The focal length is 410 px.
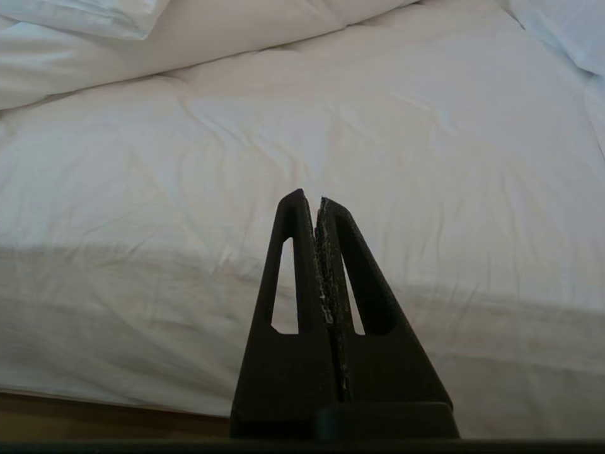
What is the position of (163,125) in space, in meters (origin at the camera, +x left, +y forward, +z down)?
(0.146, 0.420, -0.105)

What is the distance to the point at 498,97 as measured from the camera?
1.608 feet

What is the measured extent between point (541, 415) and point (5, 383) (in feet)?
1.831

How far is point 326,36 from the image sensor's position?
2.087ft

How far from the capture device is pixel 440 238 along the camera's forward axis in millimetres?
328

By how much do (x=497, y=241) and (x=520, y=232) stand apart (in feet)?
0.074

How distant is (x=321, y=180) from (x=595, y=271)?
22.5 centimetres

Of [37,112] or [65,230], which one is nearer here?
[65,230]

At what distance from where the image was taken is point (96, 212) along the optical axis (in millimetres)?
338

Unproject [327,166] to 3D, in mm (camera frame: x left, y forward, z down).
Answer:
(-22, 376, -55)

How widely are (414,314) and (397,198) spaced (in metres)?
0.097

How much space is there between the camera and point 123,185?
353 millimetres

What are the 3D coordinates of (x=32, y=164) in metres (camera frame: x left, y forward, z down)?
(0.252, 0.368, -0.058)

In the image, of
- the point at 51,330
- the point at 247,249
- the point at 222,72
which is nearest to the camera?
the point at 247,249

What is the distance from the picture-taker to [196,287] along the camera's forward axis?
331 millimetres

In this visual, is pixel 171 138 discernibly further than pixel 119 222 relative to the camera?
Yes

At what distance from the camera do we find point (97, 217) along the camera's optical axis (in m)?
0.335

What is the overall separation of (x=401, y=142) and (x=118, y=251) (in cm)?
28.0

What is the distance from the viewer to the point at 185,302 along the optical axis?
33.7cm

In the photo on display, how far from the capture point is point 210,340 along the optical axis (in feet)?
1.150

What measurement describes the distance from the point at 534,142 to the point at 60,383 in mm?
556

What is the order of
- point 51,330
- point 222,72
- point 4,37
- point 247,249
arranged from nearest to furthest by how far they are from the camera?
point 247,249 < point 51,330 < point 4,37 < point 222,72

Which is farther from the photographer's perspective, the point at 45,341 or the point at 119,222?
the point at 45,341
